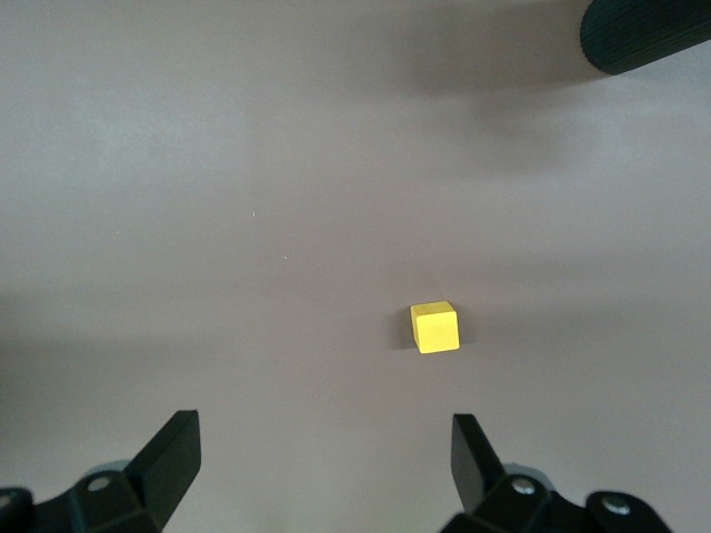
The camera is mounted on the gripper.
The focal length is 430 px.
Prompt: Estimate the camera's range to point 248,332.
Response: ~57.3 centimeters.

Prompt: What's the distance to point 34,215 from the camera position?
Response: ~53.4 centimeters.

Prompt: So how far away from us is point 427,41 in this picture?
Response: ~50.0 centimeters.

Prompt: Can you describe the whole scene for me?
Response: A small yellow block sits on a plain grey surface. Two black gripper fingers reach in from the bottom edge, and part of a dark ribbed cylinder shows in the top right corner. Soft shadows fall across the surface.

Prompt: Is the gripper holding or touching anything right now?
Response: No, the gripper is open and isn't holding or touching anything.

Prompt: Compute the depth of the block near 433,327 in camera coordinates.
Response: ~52.3 centimeters.

